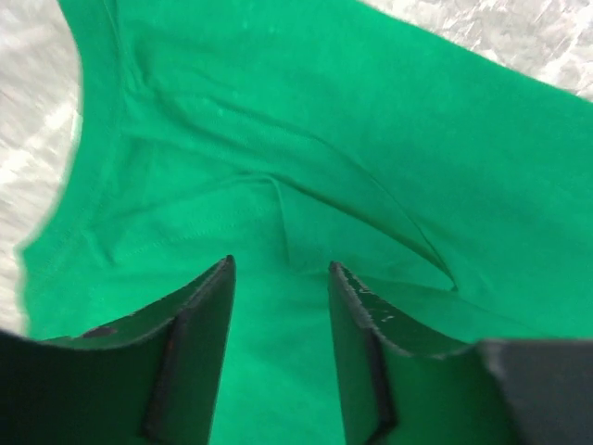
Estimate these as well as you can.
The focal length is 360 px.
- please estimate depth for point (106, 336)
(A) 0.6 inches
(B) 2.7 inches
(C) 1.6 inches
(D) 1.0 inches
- (B)
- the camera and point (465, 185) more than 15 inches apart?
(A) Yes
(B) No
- (B)
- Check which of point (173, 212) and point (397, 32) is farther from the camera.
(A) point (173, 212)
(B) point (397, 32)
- (A)
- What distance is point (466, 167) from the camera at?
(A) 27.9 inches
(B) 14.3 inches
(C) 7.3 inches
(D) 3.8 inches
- (C)
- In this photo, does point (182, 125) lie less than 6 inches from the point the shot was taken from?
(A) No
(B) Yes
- (A)
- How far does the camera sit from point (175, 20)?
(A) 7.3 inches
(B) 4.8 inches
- (A)
